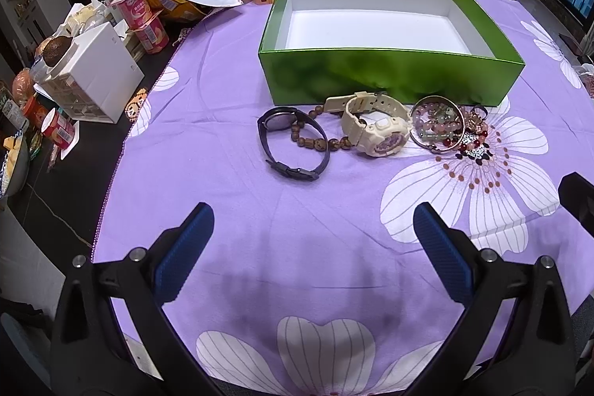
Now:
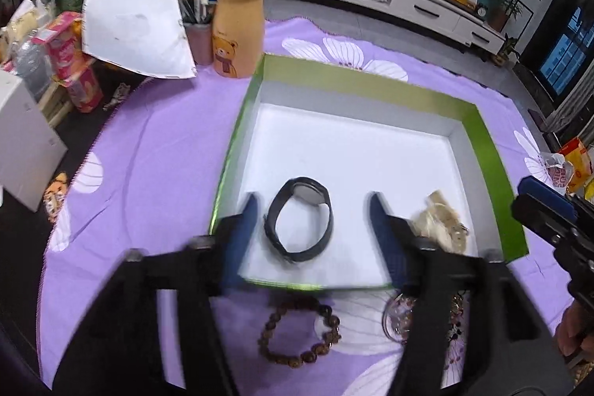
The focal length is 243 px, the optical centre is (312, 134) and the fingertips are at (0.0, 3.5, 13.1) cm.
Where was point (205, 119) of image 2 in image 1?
[255, 26]
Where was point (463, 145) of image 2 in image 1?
[460, 19]
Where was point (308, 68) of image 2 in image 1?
out of view
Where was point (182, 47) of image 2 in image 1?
out of view
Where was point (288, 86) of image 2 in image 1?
out of view
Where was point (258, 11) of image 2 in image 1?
out of view
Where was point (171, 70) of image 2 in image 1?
[224, 3]
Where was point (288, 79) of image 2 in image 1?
out of view
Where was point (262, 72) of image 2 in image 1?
out of view
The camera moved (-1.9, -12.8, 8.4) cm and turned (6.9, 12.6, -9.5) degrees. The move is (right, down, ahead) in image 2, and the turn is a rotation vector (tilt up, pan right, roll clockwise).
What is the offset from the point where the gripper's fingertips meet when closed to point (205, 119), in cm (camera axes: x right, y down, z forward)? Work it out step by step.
In image 1: (255, 26)
Lens distortion: too large to triangulate
Estimated depth ≈ 25.5 cm
Right of the camera ≈ -12.2 cm
Down from the camera ≈ -1.8 cm
From the fingertips = (right, down, depth) - fingertips = (-12.2, -1.8, 25.5) - (0.0, 3.5, 13.1) = (-12.2, -5.3, 12.4) cm
Would the fingertips close on that exact spot? no
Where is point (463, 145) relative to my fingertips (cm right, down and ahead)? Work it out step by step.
In image 1: (460, 19)
Lens distortion: too large to triangulate
Estimated depth ≈ 28.2 cm
Right of the camera ≈ 20.4 cm
Down from the camera ≈ 1.4 cm
From the fingertips = (right, down, depth) - fingertips = (20.4, 1.4, 28.2) - (0.0, 3.5, 13.1) = (20.4, -2.1, 15.1) cm
Would the fingertips close on that exact spot? no
